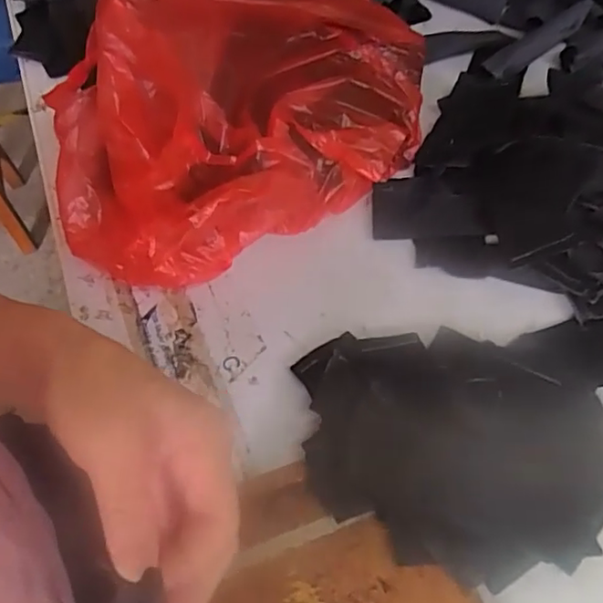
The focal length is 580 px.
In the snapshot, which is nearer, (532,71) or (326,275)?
(326,275)

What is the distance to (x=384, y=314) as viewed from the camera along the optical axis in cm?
44.4

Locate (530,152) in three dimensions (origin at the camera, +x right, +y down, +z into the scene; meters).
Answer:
(0.175, -0.119, 0.471)

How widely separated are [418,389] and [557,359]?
104 mm

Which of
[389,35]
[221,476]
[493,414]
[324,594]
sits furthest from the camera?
[389,35]

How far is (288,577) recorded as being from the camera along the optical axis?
0.339m

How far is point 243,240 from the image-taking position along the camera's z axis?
0.462m

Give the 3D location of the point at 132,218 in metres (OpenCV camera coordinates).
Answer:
(-0.135, -0.067, 0.436)

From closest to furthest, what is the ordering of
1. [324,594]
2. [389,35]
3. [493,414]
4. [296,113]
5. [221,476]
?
1. [221,476]
2. [324,594]
3. [493,414]
4. [296,113]
5. [389,35]

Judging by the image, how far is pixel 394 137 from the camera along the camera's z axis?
0.507m

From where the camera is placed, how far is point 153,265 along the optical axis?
400mm

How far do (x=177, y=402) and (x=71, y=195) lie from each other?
268 mm

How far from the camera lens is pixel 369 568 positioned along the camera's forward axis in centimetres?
34.3

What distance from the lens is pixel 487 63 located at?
572 millimetres

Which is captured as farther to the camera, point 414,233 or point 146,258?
point 414,233

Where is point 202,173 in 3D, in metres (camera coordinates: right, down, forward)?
(-0.081, -0.104, 0.449)

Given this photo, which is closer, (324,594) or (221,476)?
(221,476)

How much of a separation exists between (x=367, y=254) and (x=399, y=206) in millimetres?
54

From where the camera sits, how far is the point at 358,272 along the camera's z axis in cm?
46.4

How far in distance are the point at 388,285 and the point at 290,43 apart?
0.248m

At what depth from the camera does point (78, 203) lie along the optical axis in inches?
16.51

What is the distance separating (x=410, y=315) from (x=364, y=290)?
0.038m

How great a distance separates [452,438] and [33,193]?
1.518 metres
